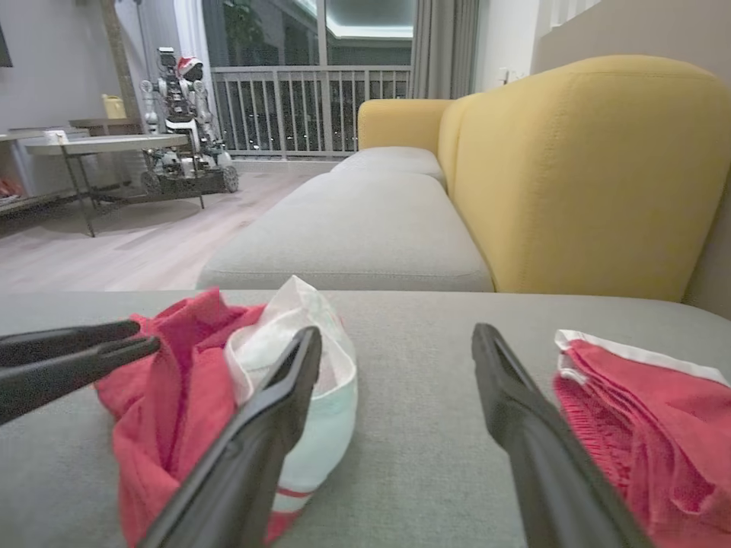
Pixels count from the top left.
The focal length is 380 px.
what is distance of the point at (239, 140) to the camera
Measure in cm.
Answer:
approximately 404 cm
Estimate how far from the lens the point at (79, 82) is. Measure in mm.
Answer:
approximately 2800 mm
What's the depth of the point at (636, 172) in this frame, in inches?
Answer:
approximately 20 in
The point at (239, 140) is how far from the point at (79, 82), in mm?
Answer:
approximately 1462 mm
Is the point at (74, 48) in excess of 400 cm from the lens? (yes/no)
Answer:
no
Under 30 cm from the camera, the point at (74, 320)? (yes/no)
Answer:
no
